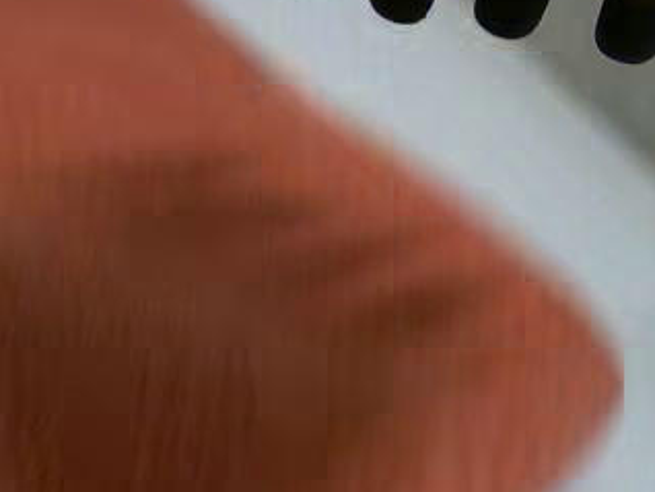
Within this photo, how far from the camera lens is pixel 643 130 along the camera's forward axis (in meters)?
0.672

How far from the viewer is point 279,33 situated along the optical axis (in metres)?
0.458

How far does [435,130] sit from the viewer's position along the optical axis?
0.519m

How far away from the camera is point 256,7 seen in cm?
46.0

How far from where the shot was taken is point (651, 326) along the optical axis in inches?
18.89

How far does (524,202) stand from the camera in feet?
1.691

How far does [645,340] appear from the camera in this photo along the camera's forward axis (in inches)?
18.24
